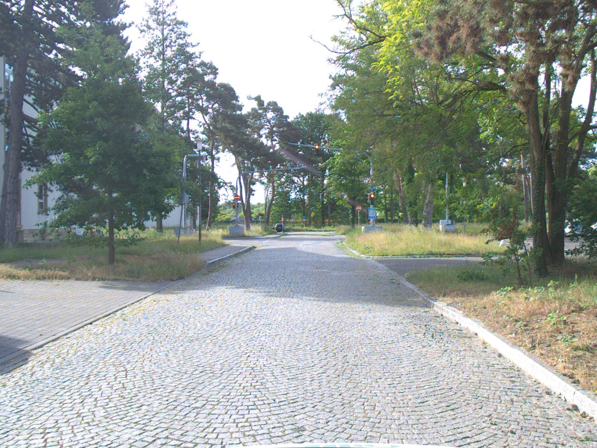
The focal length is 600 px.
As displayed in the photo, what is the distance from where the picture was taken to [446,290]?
1218 cm

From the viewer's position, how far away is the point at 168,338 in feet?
27.0

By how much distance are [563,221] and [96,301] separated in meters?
10.9

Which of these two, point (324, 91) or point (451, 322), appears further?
point (324, 91)

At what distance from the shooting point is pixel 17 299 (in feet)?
42.9

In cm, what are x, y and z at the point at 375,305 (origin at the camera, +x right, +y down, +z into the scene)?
(146, 147, 1142)

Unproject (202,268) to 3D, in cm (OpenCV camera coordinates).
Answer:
(-326, 144, 2065)

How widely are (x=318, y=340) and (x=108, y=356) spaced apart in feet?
8.56

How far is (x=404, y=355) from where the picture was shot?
7.08m

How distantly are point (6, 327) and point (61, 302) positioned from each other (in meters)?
2.95

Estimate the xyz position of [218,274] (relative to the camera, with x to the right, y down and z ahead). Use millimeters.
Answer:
(-2491, 1491, 18846)

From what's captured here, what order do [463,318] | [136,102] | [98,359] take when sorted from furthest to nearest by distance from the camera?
[136,102] → [463,318] → [98,359]

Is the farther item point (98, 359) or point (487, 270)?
point (487, 270)

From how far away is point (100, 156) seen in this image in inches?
729

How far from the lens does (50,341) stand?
29.0 ft

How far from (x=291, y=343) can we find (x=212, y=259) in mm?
17422

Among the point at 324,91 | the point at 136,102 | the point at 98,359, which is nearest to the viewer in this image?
the point at 98,359

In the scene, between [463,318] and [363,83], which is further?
[363,83]

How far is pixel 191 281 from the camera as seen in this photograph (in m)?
17.2

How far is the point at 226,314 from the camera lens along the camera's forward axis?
1012 centimetres

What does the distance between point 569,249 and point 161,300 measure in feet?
30.5

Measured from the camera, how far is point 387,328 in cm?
868

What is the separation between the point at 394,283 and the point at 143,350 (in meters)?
9.20
